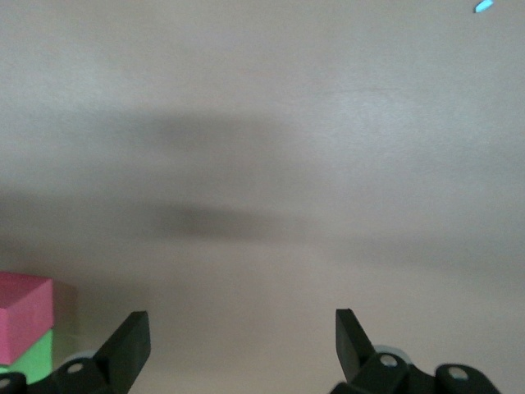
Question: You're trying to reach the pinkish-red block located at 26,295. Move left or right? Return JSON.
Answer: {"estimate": "left"}

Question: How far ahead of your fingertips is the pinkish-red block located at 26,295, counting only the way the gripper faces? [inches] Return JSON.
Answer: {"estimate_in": 5.6}

